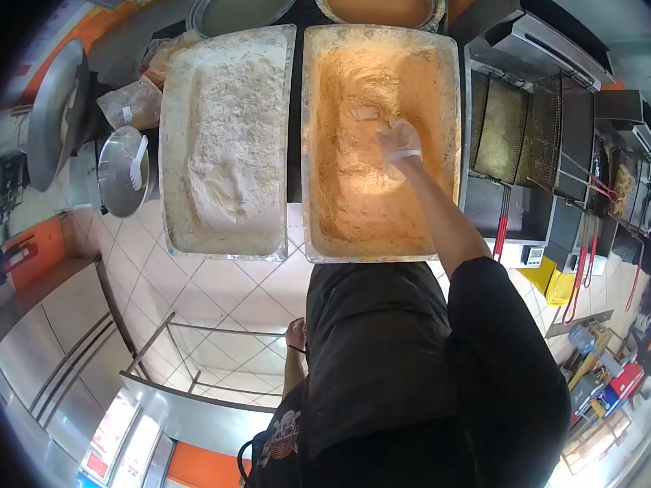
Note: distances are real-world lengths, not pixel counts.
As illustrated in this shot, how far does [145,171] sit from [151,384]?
235.7cm

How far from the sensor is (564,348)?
159.8 cm

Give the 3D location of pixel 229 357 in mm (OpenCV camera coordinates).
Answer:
(-830, 931, 1835)

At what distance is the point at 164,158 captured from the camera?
1.537 feet

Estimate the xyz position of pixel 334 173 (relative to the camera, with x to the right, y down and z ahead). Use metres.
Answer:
(0.018, -0.167, 0.577)

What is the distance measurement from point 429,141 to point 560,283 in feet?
4.327

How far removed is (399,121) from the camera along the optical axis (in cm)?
45.1

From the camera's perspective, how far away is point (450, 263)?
0.389m

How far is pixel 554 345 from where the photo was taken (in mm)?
1718

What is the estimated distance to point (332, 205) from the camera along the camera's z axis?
1.986 ft

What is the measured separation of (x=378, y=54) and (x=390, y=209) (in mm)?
399

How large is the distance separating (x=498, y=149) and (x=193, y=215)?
2.925 ft

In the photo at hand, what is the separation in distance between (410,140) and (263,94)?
0.367 metres

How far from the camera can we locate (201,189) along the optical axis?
0.584 m

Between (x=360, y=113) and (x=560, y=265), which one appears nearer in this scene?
(x=360, y=113)

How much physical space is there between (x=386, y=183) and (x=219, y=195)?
40.2 centimetres

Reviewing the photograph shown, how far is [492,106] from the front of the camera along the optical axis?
0.520 metres

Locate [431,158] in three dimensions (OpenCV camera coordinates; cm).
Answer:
(25.3, -21.1, 54.5)

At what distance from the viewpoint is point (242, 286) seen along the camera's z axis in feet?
5.347
